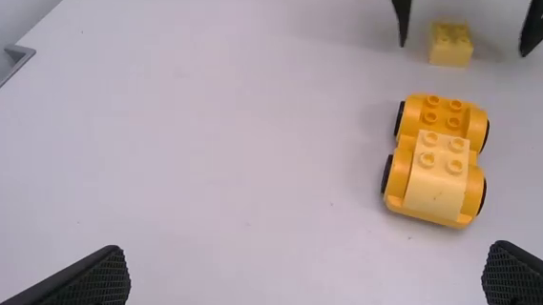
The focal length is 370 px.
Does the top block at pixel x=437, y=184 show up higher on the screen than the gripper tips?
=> yes
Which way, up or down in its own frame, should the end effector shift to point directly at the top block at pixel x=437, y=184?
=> down
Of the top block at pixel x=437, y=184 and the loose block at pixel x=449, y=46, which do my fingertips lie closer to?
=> the top block
